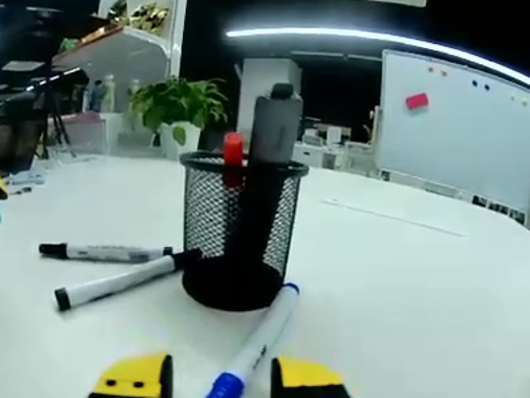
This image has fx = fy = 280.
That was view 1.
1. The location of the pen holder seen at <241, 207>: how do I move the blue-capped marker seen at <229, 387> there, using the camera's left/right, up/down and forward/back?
0.3 inches right / 3.2 inches up / 2.1 inches forward
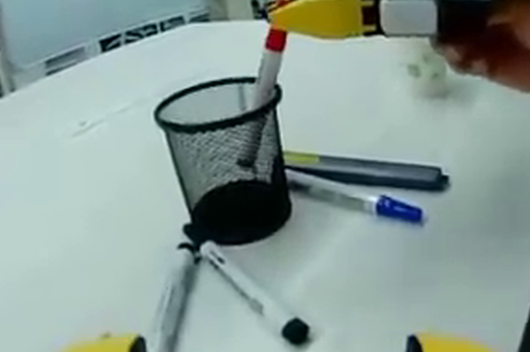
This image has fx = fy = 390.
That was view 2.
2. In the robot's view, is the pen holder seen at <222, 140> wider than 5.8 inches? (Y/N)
N
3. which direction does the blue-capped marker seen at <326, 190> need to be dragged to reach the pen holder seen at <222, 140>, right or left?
left
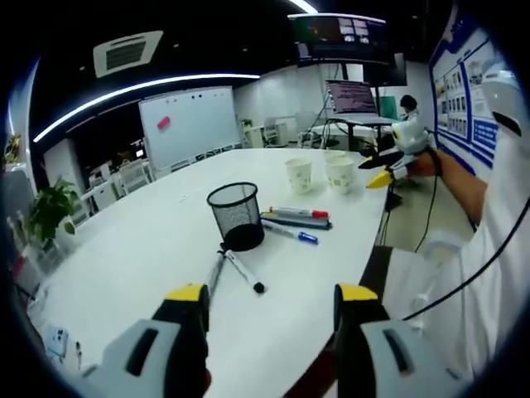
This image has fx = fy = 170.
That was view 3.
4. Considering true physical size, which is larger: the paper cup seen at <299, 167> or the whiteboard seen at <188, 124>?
the whiteboard
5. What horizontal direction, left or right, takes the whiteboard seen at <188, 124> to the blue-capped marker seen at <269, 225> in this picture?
right
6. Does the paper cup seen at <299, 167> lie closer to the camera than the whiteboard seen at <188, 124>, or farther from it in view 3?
closer
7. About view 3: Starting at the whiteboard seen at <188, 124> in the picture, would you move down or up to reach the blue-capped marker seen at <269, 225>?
down
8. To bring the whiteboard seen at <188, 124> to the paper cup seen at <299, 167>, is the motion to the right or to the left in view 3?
right
